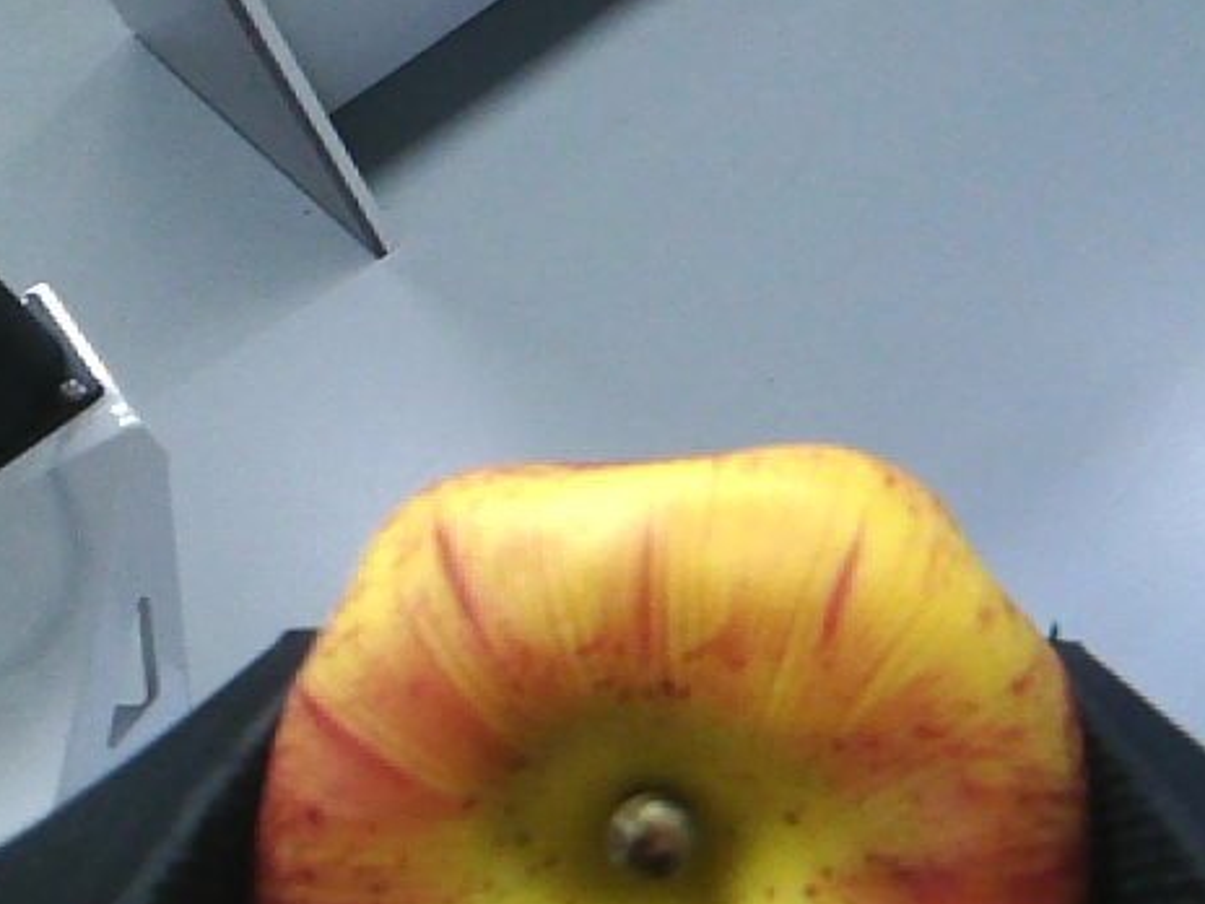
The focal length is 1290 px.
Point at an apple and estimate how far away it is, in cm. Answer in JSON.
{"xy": [676, 759], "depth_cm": 9.3}
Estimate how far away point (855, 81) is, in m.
1.682
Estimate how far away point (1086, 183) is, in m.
1.503
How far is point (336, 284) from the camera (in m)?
1.641
